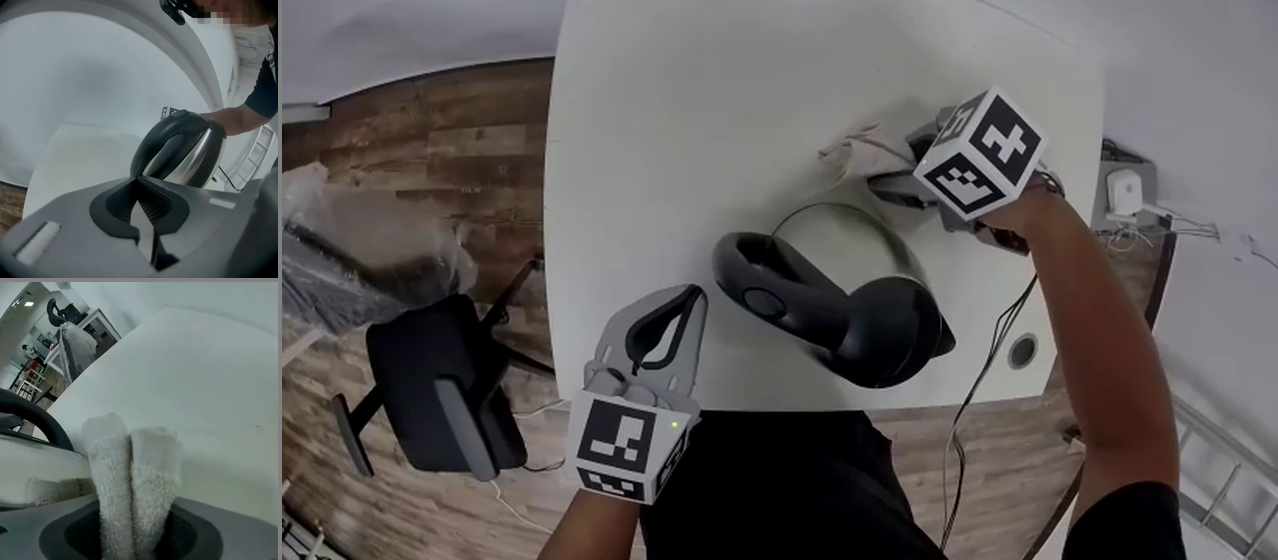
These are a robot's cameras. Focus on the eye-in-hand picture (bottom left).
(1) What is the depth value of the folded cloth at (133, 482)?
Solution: 7.1 centimeters
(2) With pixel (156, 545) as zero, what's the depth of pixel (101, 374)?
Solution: 24.0 centimeters
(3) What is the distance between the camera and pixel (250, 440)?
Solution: 10.9 centimeters
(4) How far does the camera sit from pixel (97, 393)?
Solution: 27.9 centimeters
